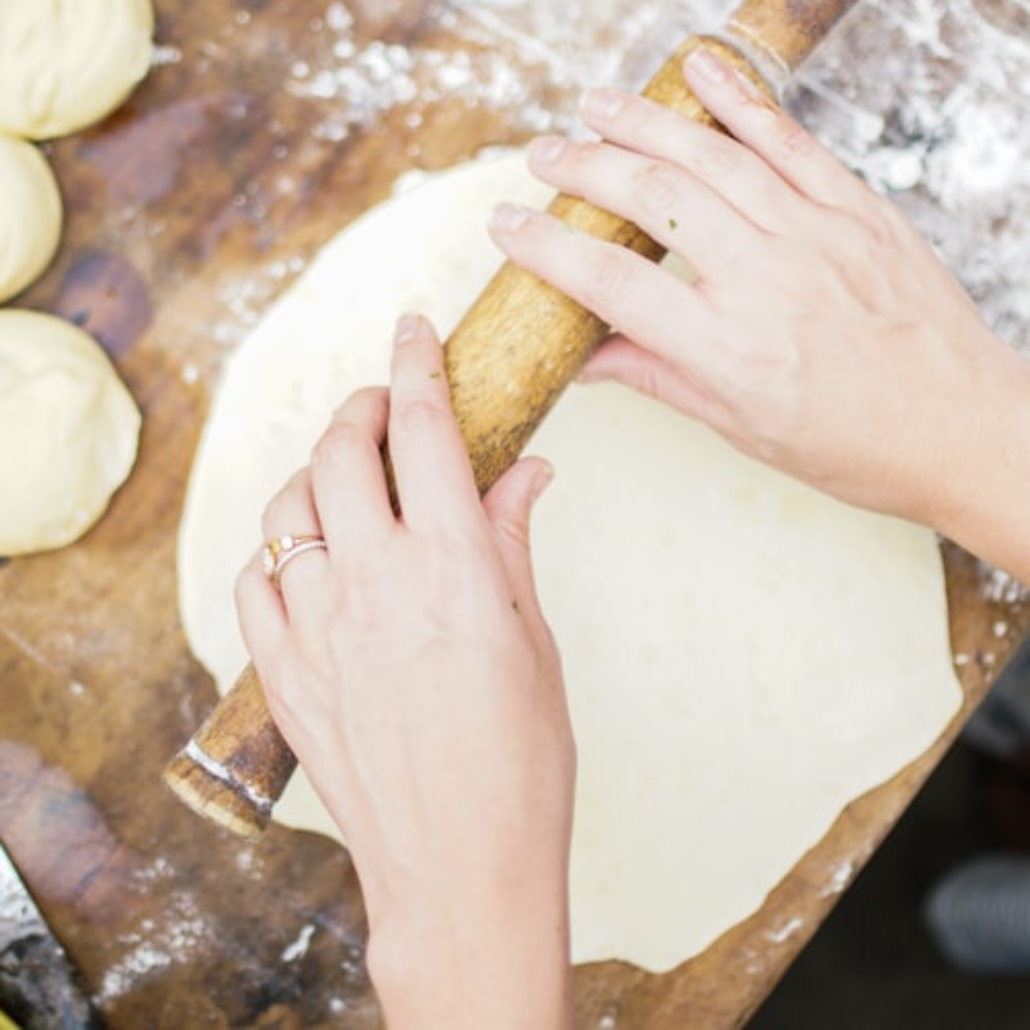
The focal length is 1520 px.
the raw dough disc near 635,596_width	252 mm.
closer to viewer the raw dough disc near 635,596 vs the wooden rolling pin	The wooden rolling pin.
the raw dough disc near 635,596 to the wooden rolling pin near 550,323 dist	123 mm.
